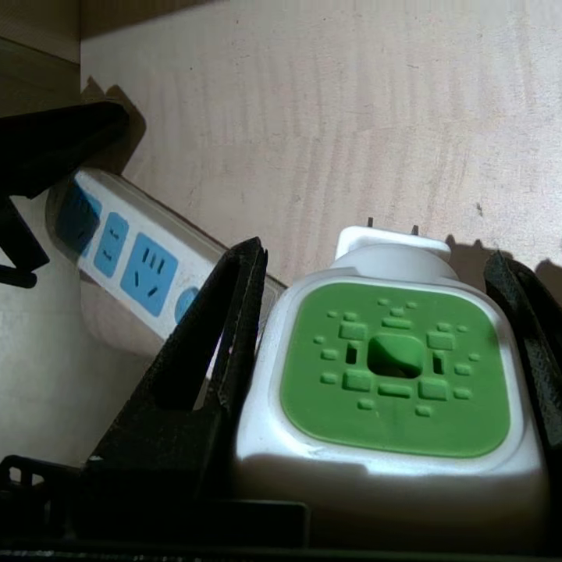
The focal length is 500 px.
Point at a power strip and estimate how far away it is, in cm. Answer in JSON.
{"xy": [147, 256], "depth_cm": 27.7}
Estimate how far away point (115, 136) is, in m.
0.311
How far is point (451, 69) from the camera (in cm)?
21.1
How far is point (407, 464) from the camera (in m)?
0.069
